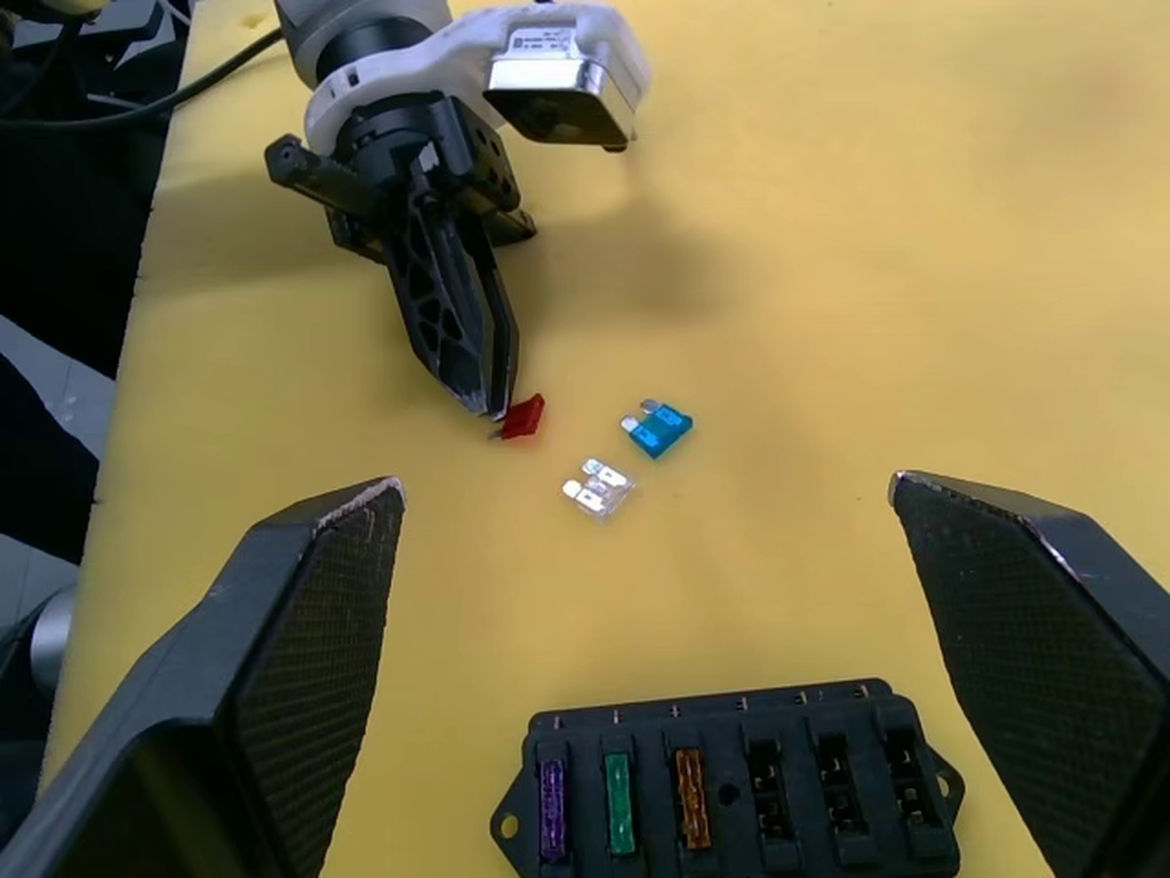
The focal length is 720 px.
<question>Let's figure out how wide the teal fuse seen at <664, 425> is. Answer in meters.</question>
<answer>0.017 m</answer>
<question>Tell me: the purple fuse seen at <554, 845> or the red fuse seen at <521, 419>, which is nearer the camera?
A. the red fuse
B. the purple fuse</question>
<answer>B. the purple fuse</answer>
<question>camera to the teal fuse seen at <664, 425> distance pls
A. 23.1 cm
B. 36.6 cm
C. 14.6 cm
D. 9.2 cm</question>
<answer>A. 23.1 cm</answer>
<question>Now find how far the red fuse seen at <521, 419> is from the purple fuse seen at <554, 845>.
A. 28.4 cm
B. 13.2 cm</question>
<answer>B. 13.2 cm</answer>
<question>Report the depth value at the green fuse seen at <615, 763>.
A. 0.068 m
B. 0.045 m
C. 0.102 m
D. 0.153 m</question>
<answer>D. 0.153 m</answer>
